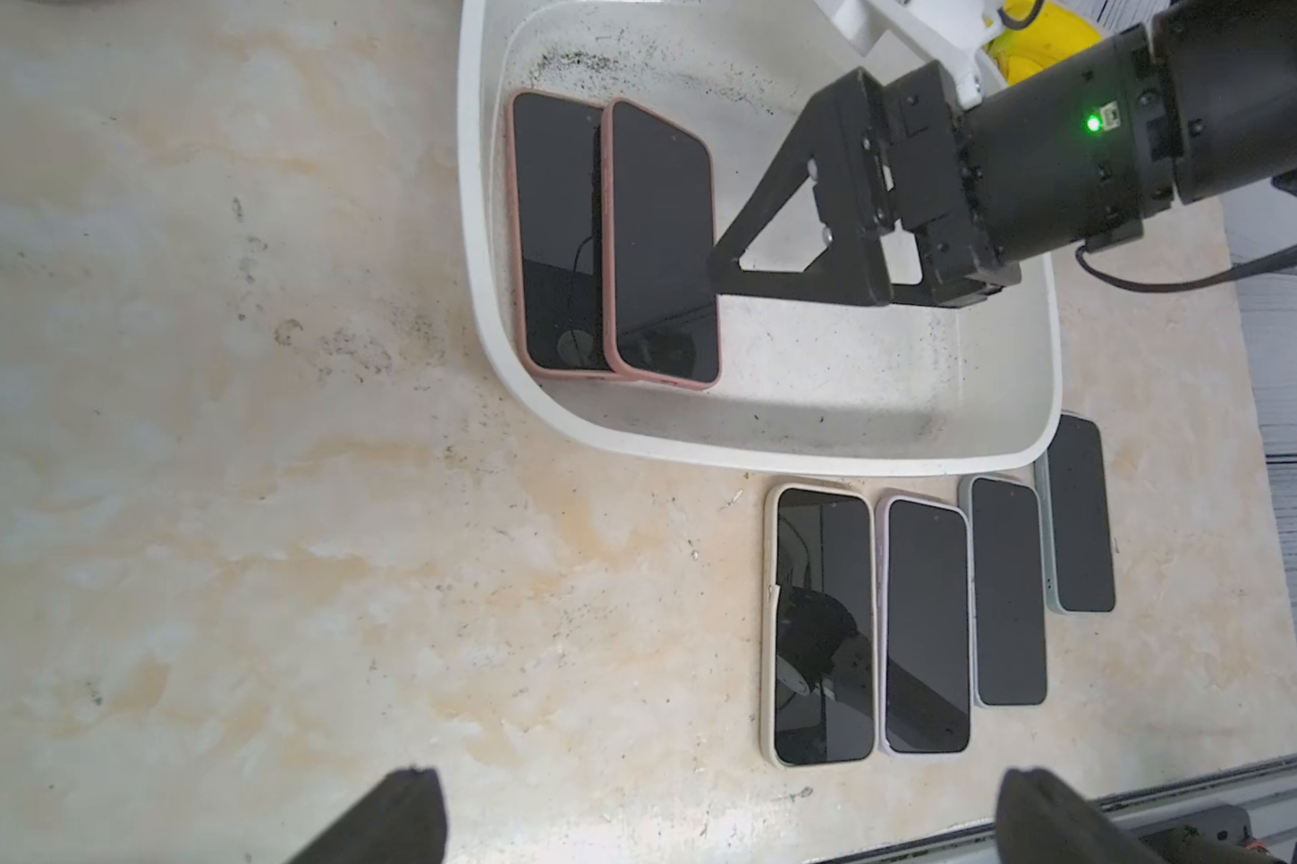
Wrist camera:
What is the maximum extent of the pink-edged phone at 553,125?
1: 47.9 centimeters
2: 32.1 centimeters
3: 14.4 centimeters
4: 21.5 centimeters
3
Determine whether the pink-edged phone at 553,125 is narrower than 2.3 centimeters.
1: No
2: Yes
1
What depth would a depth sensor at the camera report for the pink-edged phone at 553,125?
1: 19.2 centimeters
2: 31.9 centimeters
2
